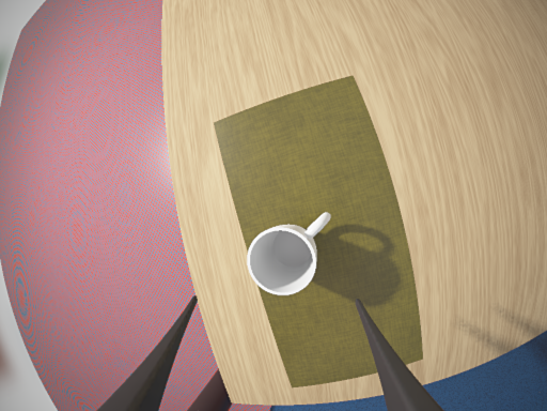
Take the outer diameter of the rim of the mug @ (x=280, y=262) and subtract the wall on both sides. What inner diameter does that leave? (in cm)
approx. 6.7 centimeters

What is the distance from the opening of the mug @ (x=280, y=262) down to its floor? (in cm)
approx. 8.8 centimeters

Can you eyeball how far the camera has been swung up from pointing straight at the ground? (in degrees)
approx. 12 deg

